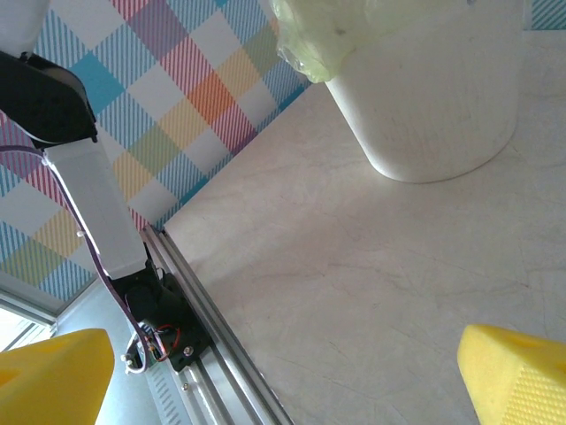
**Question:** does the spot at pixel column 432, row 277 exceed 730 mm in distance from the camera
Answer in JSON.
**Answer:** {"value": false}

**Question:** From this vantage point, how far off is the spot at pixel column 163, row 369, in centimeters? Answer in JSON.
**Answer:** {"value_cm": 53.1}

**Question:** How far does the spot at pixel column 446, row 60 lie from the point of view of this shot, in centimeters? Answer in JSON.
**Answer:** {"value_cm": 34.9}

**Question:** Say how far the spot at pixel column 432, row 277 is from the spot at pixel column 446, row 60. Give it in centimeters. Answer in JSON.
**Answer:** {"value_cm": 24.0}

